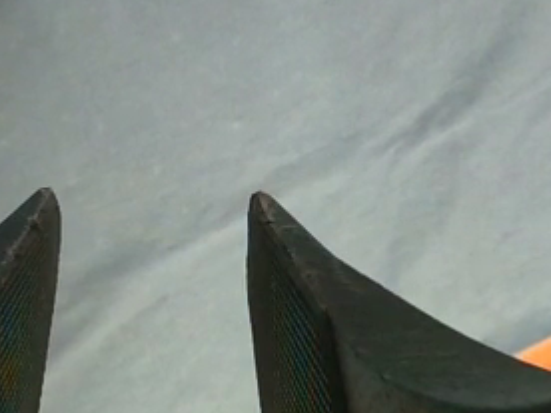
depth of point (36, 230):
12 cm
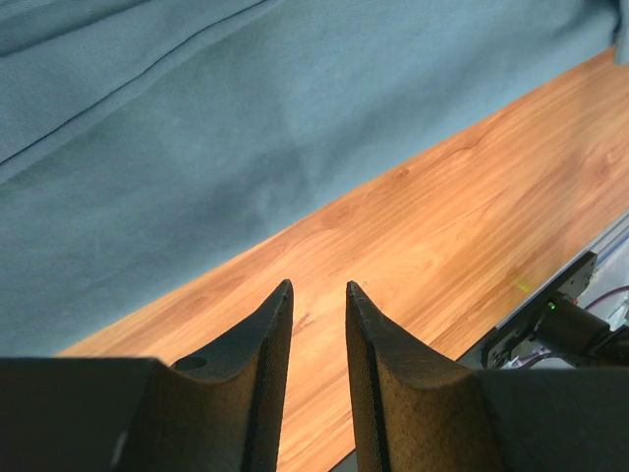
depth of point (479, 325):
40 cm
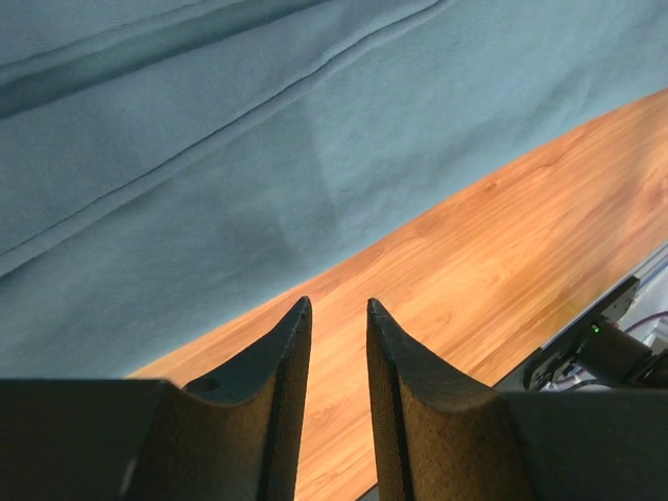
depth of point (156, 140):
12 cm
